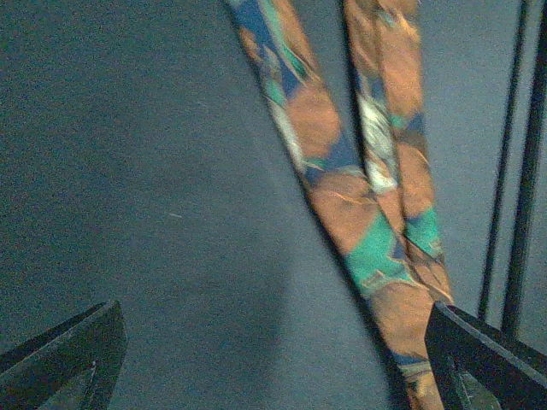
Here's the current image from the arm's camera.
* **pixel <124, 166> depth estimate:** 6.9 inches
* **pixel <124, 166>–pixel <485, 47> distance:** 8.6 inches
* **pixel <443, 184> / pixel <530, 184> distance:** 2.0 inches
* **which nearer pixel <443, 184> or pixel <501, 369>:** pixel <501, 369>
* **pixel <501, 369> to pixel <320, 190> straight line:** 4.7 inches
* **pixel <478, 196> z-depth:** 7.4 inches
